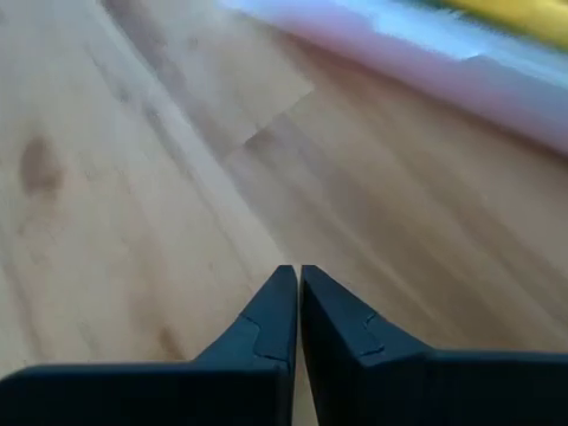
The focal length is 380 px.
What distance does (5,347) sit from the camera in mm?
140

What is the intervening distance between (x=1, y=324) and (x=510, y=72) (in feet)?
0.647

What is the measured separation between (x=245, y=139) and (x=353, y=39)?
0.167 ft

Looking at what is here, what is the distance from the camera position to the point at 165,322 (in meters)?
0.126

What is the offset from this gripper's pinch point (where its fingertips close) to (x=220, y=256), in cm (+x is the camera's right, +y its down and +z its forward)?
(-2.5, -0.5, 1.8)

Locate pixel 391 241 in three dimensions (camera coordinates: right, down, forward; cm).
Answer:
(3.1, 0.8, 11.4)

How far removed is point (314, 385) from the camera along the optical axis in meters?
0.086

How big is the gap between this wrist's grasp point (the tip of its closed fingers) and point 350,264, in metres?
0.017

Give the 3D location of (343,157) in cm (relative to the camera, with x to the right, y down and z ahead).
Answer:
(1.9, -1.8, 12.7)

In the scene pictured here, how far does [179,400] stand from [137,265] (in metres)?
0.109

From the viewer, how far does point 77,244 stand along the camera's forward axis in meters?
0.147

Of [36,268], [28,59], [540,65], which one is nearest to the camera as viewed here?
[540,65]

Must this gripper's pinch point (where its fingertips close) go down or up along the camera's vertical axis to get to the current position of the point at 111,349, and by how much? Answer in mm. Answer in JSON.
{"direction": "down", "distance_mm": 28}

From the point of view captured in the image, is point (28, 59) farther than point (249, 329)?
Yes

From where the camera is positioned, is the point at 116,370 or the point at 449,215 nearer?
the point at 116,370

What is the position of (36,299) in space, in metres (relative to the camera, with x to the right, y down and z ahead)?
(-0.097, 0.034, 0.144)

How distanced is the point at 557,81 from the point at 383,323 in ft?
0.280

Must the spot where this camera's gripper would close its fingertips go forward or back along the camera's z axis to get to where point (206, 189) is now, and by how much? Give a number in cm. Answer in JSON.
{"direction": "forward", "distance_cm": 2.9}

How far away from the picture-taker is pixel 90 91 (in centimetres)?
17.5

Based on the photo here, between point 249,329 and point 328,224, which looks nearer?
point 249,329

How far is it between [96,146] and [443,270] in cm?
14.3

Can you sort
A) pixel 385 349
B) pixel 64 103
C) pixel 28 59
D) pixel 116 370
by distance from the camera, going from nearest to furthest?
pixel 116 370, pixel 385 349, pixel 64 103, pixel 28 59

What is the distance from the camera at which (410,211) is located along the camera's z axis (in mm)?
116

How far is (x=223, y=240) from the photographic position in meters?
0.129

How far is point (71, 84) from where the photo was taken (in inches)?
7.09

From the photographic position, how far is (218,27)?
16.4cm

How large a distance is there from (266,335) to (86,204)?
119mm
